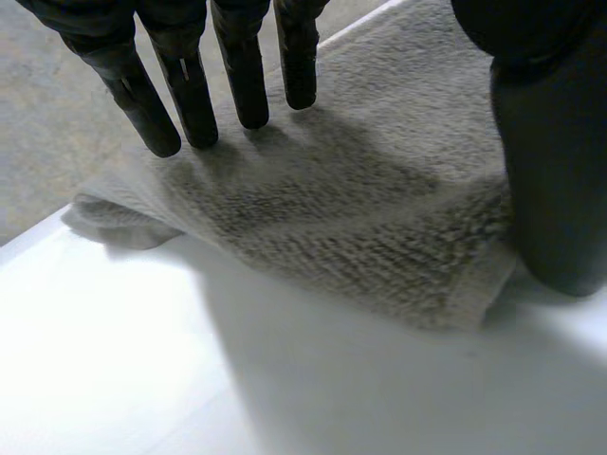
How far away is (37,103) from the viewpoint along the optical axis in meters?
0.502

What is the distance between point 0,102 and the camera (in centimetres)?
48.7

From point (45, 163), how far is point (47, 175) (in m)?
0.018

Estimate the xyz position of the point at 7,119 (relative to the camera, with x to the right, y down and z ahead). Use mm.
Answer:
(-399, -149, 495)

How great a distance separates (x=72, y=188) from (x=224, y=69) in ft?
0.958

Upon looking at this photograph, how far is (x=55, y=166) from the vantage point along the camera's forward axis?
0.535 metres

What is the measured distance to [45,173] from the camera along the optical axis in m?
0.533

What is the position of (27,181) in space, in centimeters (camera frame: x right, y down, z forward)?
(-39.6, -7.0, 52.8)

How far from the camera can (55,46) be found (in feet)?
1.608

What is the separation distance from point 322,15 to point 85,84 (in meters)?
0.383

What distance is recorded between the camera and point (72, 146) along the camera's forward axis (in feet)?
1.756

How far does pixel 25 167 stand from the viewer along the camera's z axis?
521mm

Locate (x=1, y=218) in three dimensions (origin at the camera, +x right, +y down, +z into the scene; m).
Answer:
(-0.435, -0.018, 0.529)

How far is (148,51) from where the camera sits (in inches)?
20.96

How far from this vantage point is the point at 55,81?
50.2cm
